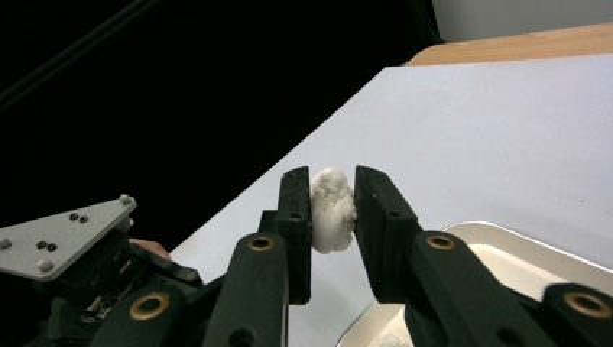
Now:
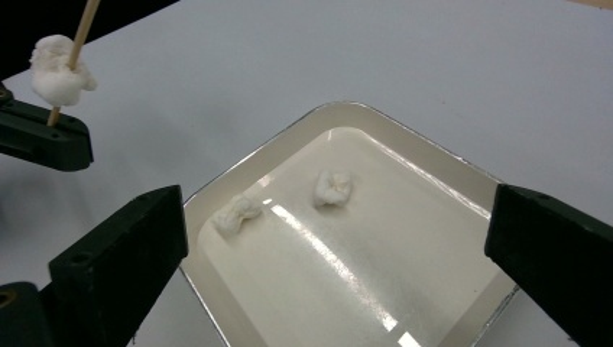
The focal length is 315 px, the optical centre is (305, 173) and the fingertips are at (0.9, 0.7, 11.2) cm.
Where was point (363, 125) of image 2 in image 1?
[491, 240]
